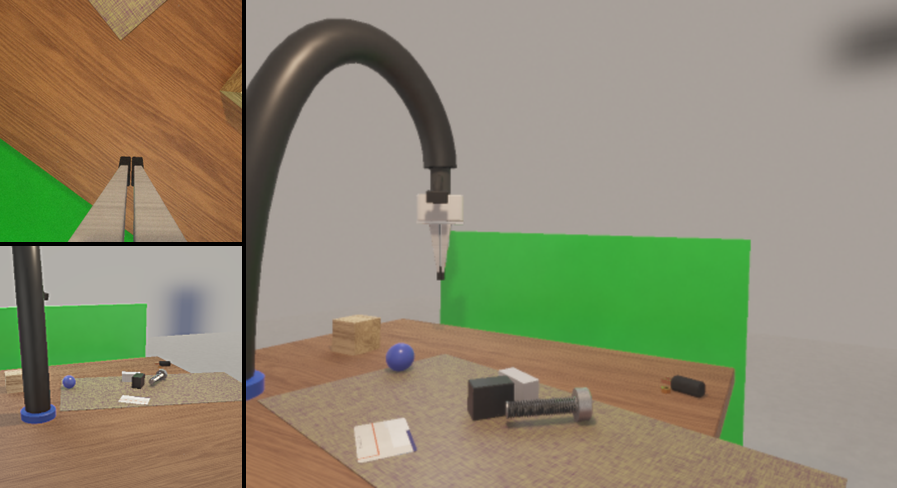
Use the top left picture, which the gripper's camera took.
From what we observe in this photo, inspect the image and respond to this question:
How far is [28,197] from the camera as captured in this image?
0.456 metres

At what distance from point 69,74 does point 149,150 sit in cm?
13.9

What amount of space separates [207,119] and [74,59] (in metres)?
0.181

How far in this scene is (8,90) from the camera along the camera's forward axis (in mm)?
285

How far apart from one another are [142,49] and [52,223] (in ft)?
1.214

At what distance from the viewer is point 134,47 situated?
10.36 inches

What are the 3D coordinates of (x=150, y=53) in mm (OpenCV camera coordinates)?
(36, -82, 263)

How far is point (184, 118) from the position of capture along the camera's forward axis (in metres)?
0.273

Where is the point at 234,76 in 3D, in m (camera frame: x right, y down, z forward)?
(0.134, -0.053, 0.249)

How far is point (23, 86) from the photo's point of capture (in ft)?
0.928

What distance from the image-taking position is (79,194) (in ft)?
0.991

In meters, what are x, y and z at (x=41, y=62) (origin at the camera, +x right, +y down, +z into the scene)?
(-0.096, -0.072, 0.276)

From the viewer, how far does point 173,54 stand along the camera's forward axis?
0.855 feet

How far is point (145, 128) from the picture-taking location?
0.915ft

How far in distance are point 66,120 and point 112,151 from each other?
71mm

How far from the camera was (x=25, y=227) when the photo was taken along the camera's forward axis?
1.290ft
